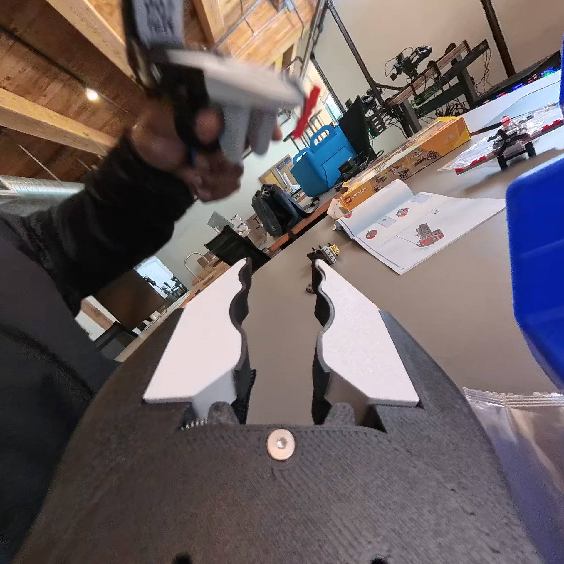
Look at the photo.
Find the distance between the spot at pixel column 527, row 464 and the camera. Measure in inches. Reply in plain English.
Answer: Seen from the camera, the spot at pixel column 527, row 464 lies at a depth of 3.9 inches.
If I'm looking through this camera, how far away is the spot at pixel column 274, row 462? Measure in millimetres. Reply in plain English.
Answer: In camera coordinates, the spot at pixel column 274, row 462 has a depth of 48 millimetres.
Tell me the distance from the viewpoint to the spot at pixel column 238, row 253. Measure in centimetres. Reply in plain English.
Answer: The spot at pixel column 238, row 253 sits 173.0 centimetres from the camera.
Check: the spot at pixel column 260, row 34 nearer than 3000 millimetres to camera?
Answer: no
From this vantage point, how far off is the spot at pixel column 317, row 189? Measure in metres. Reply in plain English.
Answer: The spot at pixel column 317, row 189 is at a depth of 1.638 metres.
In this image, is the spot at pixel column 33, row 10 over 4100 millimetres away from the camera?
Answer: no
